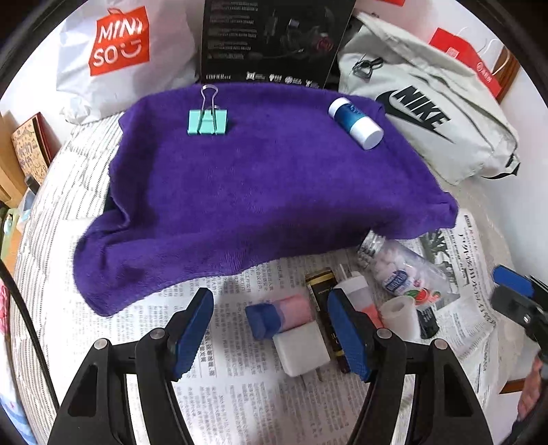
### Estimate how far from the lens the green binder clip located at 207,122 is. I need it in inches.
Its depth is about 7.5 in.

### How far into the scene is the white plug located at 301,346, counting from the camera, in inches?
I'd say 4.3 in.

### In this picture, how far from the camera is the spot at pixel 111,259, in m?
Its depth is about 0.099 m.

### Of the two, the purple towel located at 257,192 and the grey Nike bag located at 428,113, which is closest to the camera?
That would be the purple towel.

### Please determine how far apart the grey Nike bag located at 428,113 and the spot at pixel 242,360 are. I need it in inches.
I get 15.4 in.

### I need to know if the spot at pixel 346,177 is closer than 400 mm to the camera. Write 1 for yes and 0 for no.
1

